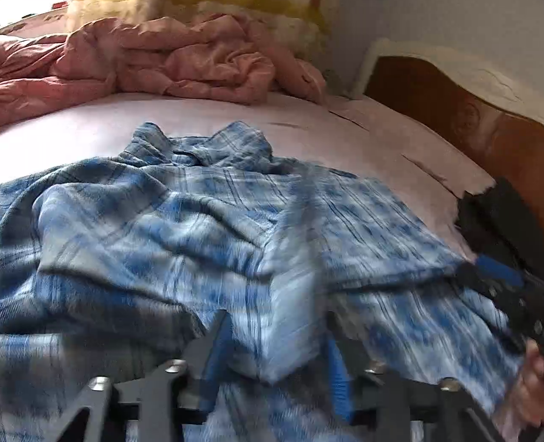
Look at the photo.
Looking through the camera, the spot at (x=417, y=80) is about 39 in away.
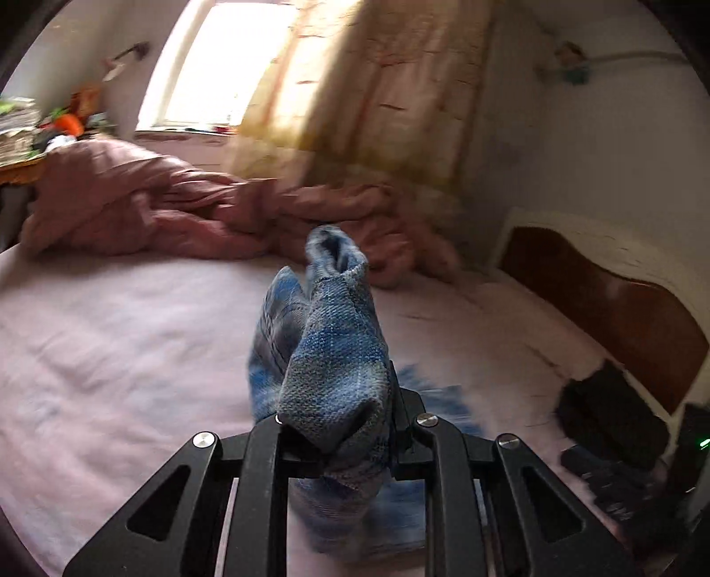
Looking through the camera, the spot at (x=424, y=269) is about 41 in away.
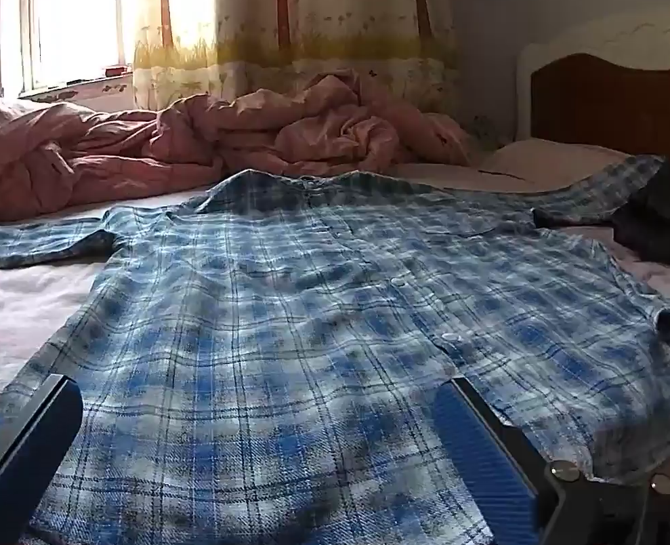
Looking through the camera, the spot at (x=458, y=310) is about 13 in away.
